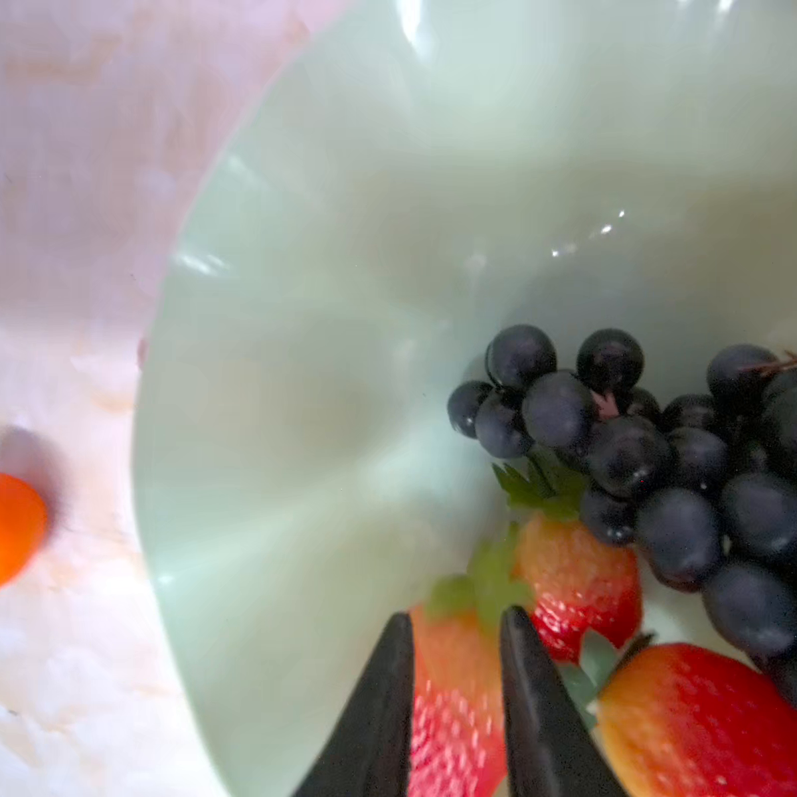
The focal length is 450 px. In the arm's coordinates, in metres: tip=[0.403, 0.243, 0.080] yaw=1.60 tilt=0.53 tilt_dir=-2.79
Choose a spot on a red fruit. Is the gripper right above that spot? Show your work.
Red fruit: pixel (701, 732)
Where the gripper would land: (485, 537)
Gap right in the image ≈ 0.052 m
Gap up in the image ≈ -0.022 m
Image right, in the arm's axes = (cos(yaw), sin(yaw)) = (cos(1.60), sin(1.60)) = (-0.029, 1.000)
Image up, in the arm's axes = (-sin(yaw), cos(yaw)) = (-1.000, -0.029)
Move = gap right × image right + gap up × image up = 0.052 × (-0.029, 1.000) + (-0.022) × (-1.000, -0.029) = (0.020, 0.053) m
New position = tip + move = (0.403, 0.243) + (0.020, 0.053) = (0.423, 0.296) m
Length of the move = √(0.020² + 0.053²) = 0.057 m
Lined up (within 0.02 m)? 0.057 ≥ 0.02, so no
